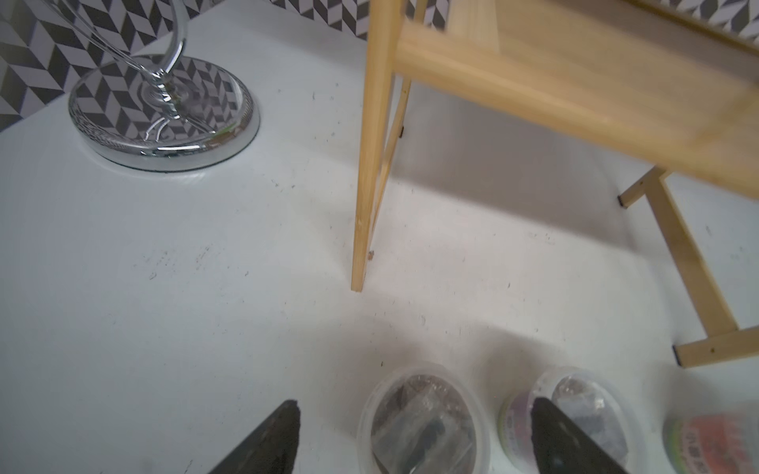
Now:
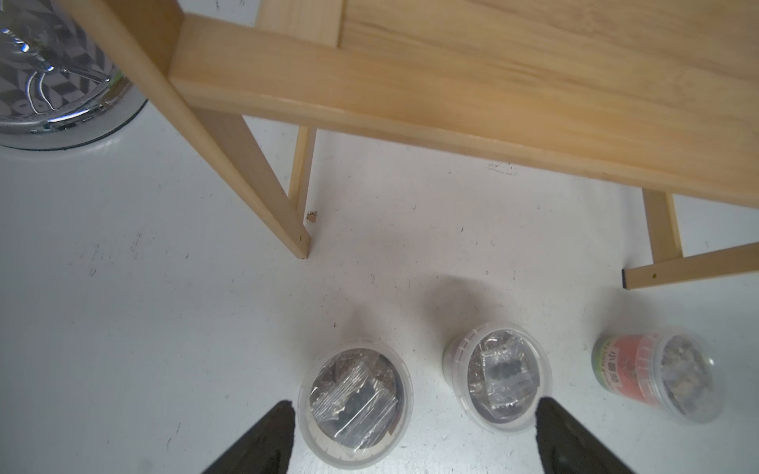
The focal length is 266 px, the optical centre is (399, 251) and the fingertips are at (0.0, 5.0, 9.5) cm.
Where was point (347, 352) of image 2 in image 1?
[413, 378]
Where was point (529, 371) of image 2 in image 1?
[613, 432]
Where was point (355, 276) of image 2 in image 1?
[406, 315]
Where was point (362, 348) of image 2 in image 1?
[430, 374]
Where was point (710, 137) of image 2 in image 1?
out of view
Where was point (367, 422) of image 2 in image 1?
[438, 466]
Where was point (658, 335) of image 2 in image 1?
[744, 410]
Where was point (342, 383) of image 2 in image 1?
[409, 413]
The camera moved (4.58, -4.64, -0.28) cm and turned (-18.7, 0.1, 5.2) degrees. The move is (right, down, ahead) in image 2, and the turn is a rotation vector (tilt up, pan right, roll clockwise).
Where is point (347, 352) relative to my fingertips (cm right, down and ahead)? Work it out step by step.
Same point in image 1: (413, 378)
Lens distortion: small
Corrected for the turn = (413, 378) rotated by (18.7, -0.1, -5.2) degrees = (418, 281)
Disparity in x = 418 - 347 = 71 px
Pixels from centre = 418 - 399 = 19 px
Depth = (focal length × move right - pixels from centre × move ahead) / disparity = (266 × 4.58 - 19 × (-0.28)) / 71 = (1218.28 - (-5.32)) / 71 = 1223.6 / 71 = 17.2 cm
Right of the camera ≈ -3.4 cm
Down from the camera ≈ 6.2 cm
From the fingertips = (right, down, depth) - fingertips = (-3.4, 6.2, 17.2) - (0.0, 5.0, 9.5) = (-3.4, 1.2, 7.7) cm
Would closing now pinch that exact spot? no
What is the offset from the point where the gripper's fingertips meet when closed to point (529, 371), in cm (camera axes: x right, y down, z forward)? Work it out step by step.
Same point in image 1: (613, 432)
Lens distortion: small
Corrected for the turn = (613, 432) rotated by (18.7, -0.1, -5.2) degrees = (594, 309)
Disparity in x = 594 - 529 = 65 px
Pixels from centre = 594 - 399 = 195 px
Depth = (focal length × move right - pixels from centre × move ahead) / disparity = (266 × 4.58 - 195 × (-0.28)) / 65 = (1218.28 - (-54.6)) / 65 = 1272.88 / 65 = 19.6 cm
Right of the camera ≈ 9.4 cm
Down from the camera ≈ 8.2 cm
From the fingertips = (right, down, depth) - fingertips = (9.4, 8.2, 19.6) - (0.0, 5.0, 9.5) = (9.4, 3.2, 10.1) cm
Would closing now pinch that exact spot? no
